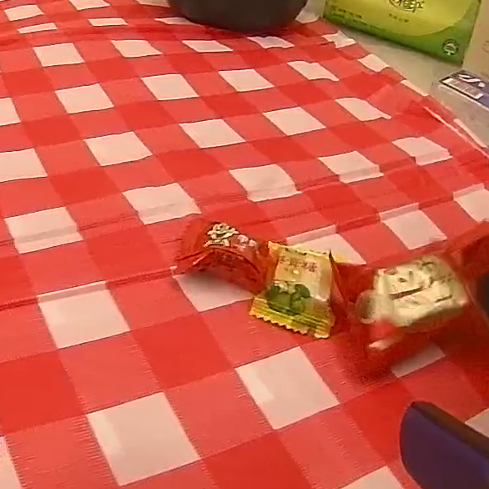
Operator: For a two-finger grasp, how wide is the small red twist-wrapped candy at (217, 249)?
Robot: 0.8 in
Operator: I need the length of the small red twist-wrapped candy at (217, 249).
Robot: 1.5 in
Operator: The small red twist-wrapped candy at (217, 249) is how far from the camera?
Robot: 9.7 in
